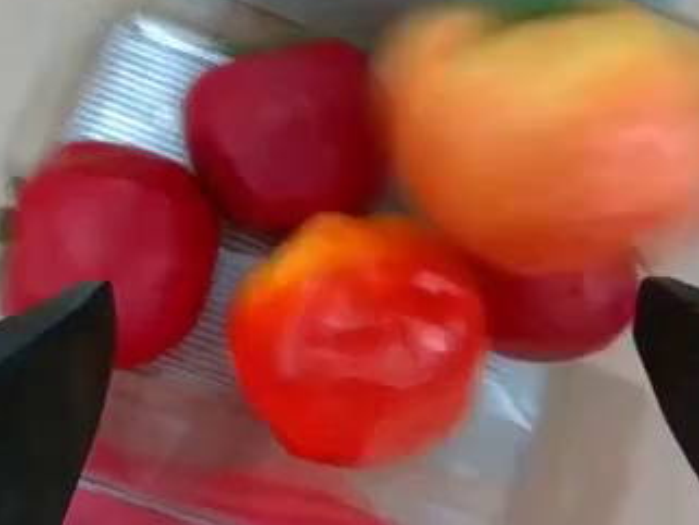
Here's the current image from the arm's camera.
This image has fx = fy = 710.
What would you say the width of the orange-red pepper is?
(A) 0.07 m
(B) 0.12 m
(A)
